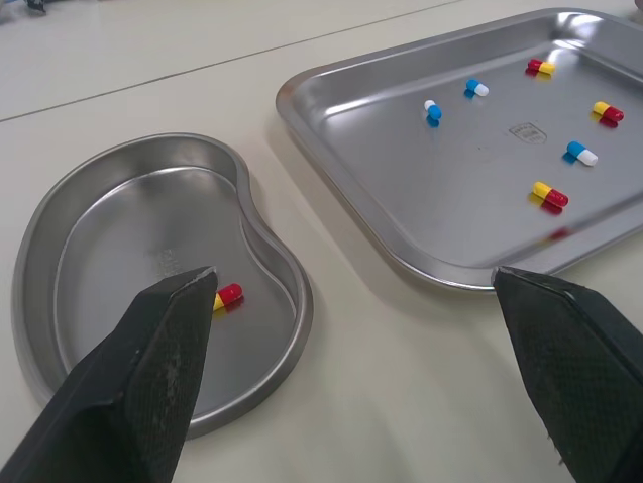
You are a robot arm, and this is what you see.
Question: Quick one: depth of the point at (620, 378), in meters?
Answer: 0.061 m

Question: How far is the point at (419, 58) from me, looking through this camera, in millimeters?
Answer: 307 mm

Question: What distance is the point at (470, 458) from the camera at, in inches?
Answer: 5.7 in

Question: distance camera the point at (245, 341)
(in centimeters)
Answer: 17.2 cm

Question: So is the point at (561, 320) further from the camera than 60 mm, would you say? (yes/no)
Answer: yes

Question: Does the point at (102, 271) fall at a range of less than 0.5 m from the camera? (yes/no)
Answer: yes

